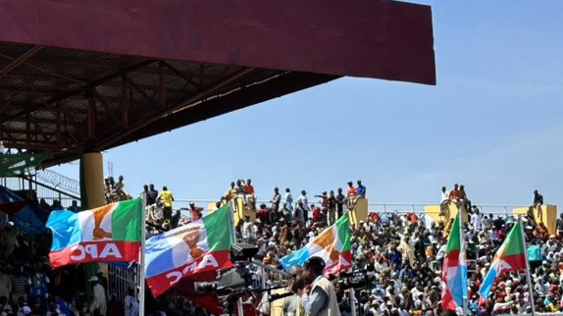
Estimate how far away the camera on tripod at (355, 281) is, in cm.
997.7
